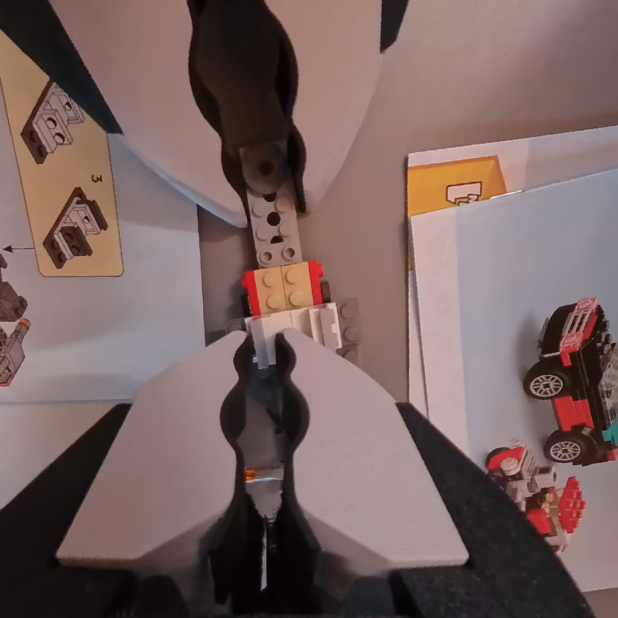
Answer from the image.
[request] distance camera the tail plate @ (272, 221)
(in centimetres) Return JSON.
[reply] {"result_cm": 15.3}
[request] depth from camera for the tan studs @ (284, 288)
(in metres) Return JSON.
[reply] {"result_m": 0.153}
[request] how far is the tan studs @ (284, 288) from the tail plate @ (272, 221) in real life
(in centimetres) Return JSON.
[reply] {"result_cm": 2.4}
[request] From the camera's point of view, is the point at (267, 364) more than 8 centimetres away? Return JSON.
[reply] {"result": true}
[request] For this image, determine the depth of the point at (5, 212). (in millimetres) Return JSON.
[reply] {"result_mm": 154}
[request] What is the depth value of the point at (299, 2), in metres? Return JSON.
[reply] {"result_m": 0.099}
